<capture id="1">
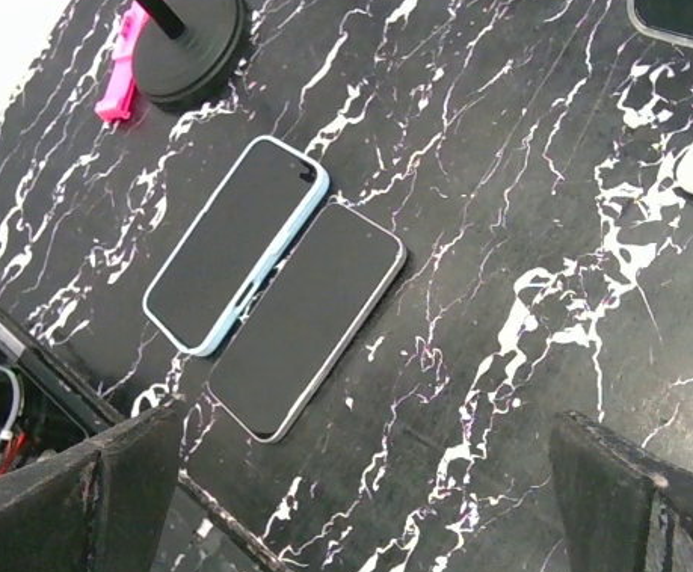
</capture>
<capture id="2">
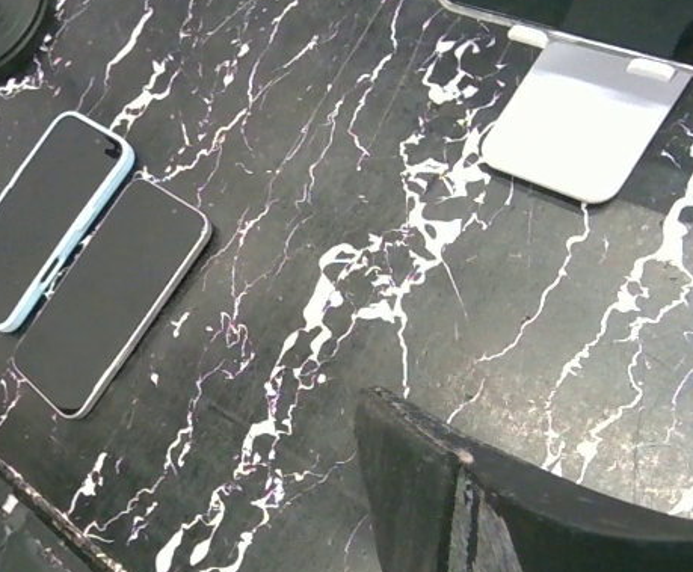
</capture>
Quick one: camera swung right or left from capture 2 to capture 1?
left

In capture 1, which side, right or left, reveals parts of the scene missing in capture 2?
left

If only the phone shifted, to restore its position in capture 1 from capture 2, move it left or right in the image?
right

